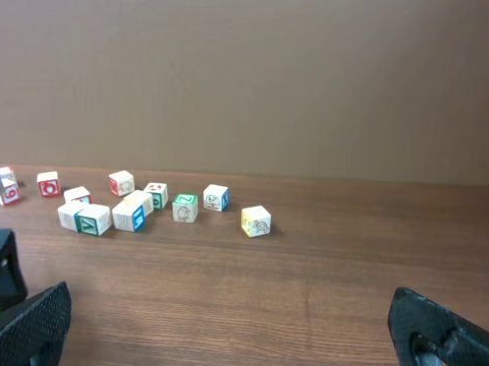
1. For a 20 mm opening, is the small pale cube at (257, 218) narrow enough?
No
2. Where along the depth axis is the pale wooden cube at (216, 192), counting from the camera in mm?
503 mm
